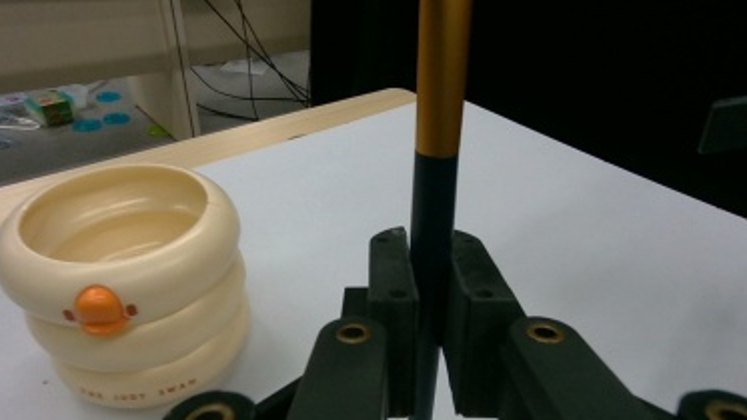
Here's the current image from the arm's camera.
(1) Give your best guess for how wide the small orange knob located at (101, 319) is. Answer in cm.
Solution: 1.9 centimetres.
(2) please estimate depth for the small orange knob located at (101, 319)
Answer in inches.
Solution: 6.8 inches.
